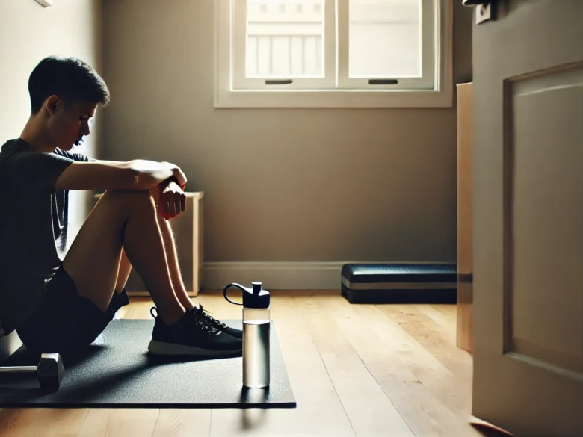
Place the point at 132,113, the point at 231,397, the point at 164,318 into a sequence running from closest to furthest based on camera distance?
the point at 231,397
the point at 164,318
the point at 132,113

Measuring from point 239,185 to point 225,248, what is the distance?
34 centimetres

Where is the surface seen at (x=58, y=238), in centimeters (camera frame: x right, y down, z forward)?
(-72, 6, 207)

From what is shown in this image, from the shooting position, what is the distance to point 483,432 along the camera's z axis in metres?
1.44

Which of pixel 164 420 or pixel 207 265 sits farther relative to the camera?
pixel 207 265

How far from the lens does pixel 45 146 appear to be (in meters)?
1.94

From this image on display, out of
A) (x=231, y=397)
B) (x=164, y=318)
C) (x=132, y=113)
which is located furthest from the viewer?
(x=132, y=113)

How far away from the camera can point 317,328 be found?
2570 mm

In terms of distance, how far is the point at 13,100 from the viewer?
211 cm

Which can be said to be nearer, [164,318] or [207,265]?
[164,318]

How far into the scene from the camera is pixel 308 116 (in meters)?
3.58

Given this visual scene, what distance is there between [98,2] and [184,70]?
54 centimetres

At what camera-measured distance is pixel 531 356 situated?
1.39 metres

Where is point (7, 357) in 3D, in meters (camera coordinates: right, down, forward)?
(-0.86, 0.42, 2.01)

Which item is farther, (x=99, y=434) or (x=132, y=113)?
(x=132, y=113)

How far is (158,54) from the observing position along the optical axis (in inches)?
139

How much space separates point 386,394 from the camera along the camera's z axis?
171 cm

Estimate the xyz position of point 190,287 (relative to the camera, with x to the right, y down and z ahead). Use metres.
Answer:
(-0.48, 0.33, 3.21)

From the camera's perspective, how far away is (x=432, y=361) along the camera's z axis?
2.07 m

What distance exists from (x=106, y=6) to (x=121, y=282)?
6.31ft

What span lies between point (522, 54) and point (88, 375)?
4.45ft

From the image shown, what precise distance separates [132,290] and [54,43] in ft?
4.13

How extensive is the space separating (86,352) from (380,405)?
985mm
